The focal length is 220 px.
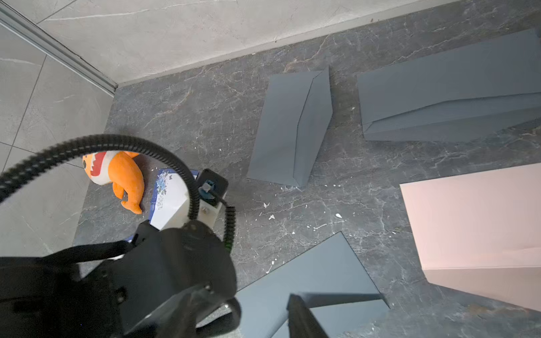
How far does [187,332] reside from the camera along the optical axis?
0.251ft

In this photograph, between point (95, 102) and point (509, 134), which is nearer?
point (509, 134)

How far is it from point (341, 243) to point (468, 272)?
5.75 inches

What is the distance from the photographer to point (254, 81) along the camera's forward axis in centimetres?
50.7

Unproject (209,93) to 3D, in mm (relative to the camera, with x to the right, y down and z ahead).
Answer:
(-153, -173, 545)

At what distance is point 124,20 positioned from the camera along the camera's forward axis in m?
0.506

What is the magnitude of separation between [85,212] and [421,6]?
2.937 ft

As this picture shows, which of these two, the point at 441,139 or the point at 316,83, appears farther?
the point at 316,83

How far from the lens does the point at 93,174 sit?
19.98 inches

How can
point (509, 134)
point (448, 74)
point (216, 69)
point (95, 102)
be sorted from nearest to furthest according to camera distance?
1. point (509, 134)
2. point (448, 74)
3. point (216, 69)
4. point (95, 102)

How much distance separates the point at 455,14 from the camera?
40.3 centimetres

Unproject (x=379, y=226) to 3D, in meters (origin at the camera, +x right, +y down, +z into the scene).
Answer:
(0.157, 0.081, 0.350)

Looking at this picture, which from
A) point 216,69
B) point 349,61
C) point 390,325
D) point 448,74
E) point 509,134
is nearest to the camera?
point 390,325

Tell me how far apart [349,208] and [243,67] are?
0.373 meters

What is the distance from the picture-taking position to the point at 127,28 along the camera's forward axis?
20.72 inches

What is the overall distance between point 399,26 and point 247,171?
360 mm

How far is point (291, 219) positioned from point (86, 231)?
22.88 inches

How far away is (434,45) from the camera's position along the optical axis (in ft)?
1.313

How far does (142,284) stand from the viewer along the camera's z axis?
11.5cm

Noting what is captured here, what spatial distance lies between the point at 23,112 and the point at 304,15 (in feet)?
2.437

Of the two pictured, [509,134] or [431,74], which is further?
[431,74]

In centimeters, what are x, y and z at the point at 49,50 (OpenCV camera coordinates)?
(-62.0, -31.0, 57.0)

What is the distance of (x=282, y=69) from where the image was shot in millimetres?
489
